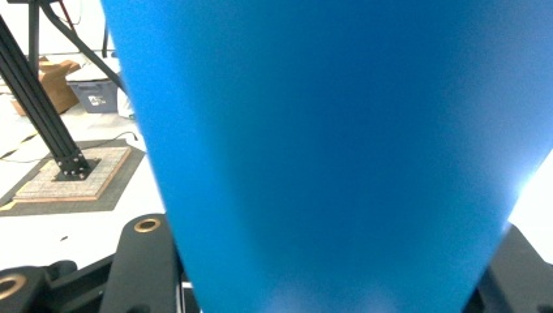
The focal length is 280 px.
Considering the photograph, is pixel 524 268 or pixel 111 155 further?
pixel 111 155

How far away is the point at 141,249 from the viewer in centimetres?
7.9

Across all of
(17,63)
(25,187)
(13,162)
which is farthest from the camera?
(13,162)

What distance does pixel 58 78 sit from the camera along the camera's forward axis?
2.595m

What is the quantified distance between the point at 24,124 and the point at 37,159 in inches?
31.32

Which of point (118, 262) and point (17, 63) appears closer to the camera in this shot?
point (118, 262)

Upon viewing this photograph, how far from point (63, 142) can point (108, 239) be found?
2.070 ft

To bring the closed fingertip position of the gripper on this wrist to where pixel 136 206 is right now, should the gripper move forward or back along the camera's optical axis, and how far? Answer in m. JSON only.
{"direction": "forward", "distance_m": 1.333}

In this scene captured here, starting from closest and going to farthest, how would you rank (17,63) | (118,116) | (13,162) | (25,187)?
(17,63) < (25,187) < (13,162) < (118,116)

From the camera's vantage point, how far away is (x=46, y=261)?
1.185 meters

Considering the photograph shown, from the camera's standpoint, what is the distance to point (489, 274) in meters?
0.070

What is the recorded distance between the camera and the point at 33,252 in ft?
4.053

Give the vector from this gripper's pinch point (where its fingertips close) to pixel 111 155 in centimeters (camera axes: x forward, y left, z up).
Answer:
(173.8, 108.7, 0.8)

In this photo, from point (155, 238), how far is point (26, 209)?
1894 millimetres

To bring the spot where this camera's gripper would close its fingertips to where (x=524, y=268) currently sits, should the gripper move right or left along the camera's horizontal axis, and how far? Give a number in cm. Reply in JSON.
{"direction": "right", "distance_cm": 5.4}

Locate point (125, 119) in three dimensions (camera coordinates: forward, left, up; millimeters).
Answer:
(2381, 1266, 310)

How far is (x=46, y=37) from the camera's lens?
3527mm

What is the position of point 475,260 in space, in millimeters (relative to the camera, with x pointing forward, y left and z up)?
(62, -44, -23)

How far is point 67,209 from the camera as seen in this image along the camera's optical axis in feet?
4.762

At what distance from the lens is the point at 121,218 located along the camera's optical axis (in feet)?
4.531

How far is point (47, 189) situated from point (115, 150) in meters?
0.440

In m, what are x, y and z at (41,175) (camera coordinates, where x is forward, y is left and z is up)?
(1.703, 1.422, -0.117)

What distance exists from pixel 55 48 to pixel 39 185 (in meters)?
2.943

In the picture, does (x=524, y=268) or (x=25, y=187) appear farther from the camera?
(x=25, y=187)

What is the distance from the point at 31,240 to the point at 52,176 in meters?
0.511

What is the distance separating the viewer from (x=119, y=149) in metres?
1.906

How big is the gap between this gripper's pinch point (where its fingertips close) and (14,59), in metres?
1.606
